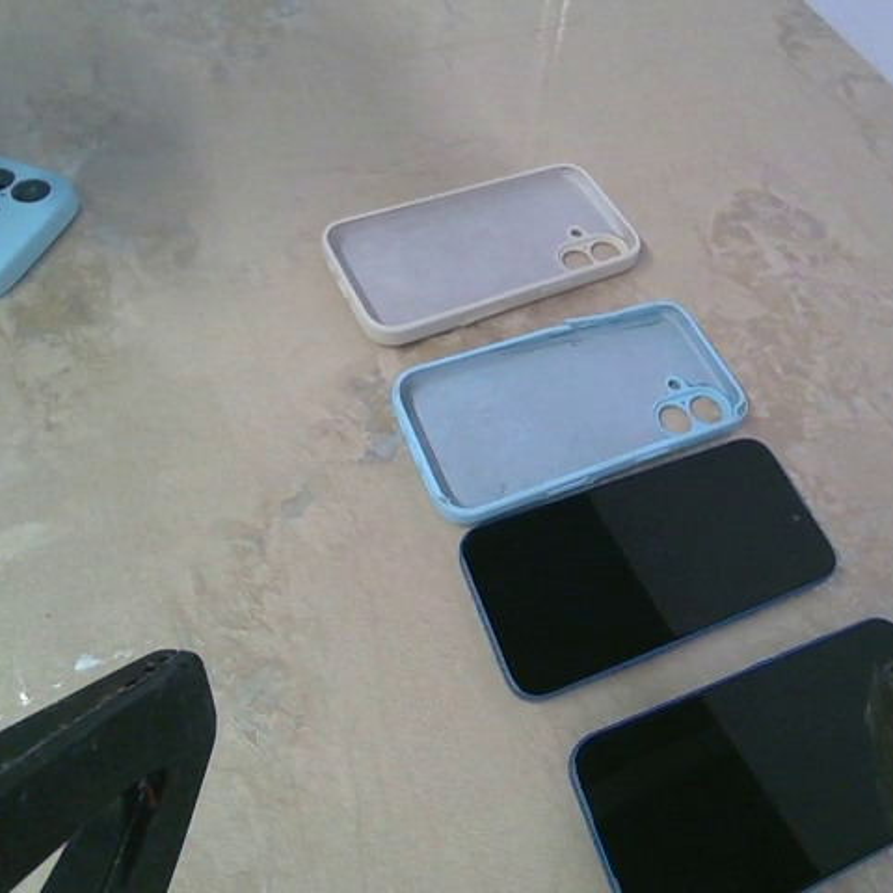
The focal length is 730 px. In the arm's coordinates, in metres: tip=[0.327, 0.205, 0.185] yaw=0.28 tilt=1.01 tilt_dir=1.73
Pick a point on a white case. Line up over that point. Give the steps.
White case: at (425, 268)
Where the gripper would land: (449, 806)
Gap right in the picture ≈ -0.028 m
Gap up in the picture ≈ 0.237 m
Picture right, in the arm's axes = (cos(yaw), sin(yaw)) = (cos(0.28), sin(0.28)) = (0.961, 0.276)
Picture up, in the arm's axes = (-sin(yaw), cos(yaw)) = (-0.276, 0.961)
Move = gap right × picture right + gap up × picture up = -0.028 × (0.961, 0.276) + 0.237 × (-0.276, 0.961) = (-0.092, 0.220) m
Target = tip + move = (0.327, 0.205) + (-0.092, 0.220) = (0.235, 0.425) m
Distance to move = √((-0.092)² + 0.220²) = 0.238 m
Already lined up (within 0.02 m)? 0.238 ≥ 0.02, so no
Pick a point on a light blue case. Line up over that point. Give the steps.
Light blue case: at (516, 423)
Where the gripper would land: (449, 806)
Gap right in the picture ≈ 0.019 m
Gap up in the picture ≈ 0.151 m
Picture right, in the arm's axes = (cos(yaw), sin(yaw)) = (cos(0.28), sin(0.28)) = (0.961, 0.276)
Picture up, in the arm's axes = (-sin(yaw), cos(yaw)) = (-0.276, 0.961)
Move = gap right × picture right + gap up × picture up = 0.019 × (0.961, 0.276) + 0.151 × (-0.276, 0.961) = (-0.023, 0.150) m
Target = tip + move = (0.327, 0.205) + (-0.023, 0.150) = (0.304, 0.355) m
Distance to move = √((-0.023)² + 0.150²) = 0.152 m
Already lined up (within 0.02 m)? 0.152 ≥ 0.02, so no
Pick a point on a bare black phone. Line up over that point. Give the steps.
Bare black phone: at (598, 577)
Where the gripper would land: (449, 806)
Gap right in the picture ≈ 0.052 m
Gap up in the picture ≈ 0.081 m
Picture right, in the arm's axes = (cos(yaw), sin(yaw)) = (cos(0.28), sin(0.28)) = (0.961, 0.276)
Picture up, in the arm's axes = (-sin(yaw), cos(yaw)) = (-0.276, 0.961)
Move = gap right × picture right + gap up × picture up = 0.052 × (0.961, 0.276) + 0.081 × (-0.276, 0.961) = (0.028, 0.092) m
Target = tip + move = (0.327, 0.205) + (0.028, 0.092) = (0.355, 0.297) m
Distance to move = √(0.028² + 0.092²) = 0.096 m
Already lined up (within 0.02 m)? 0.096 ≥ 0.02, so no
